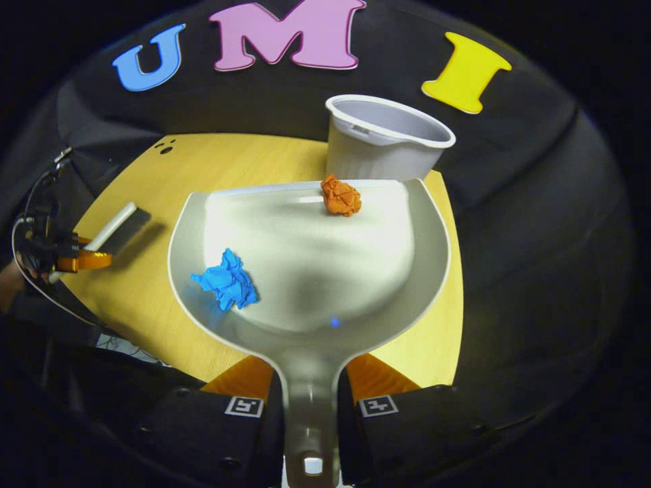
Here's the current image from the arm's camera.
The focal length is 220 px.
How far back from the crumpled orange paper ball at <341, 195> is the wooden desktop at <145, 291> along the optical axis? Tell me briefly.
Looks like 8 cm.
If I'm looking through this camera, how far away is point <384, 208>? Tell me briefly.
17 cm, roughly.
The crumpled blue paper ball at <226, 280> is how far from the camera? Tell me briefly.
About 14 cm.
